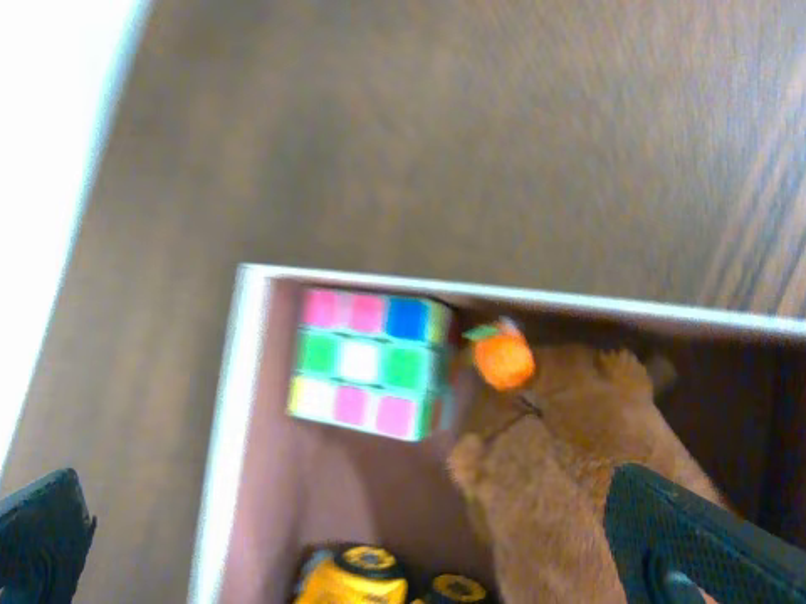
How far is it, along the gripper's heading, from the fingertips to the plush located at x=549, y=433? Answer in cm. 6.2 centimeters
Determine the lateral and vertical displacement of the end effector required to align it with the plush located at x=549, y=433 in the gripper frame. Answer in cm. 6.1 centimeters right; 3.7 centimeters down
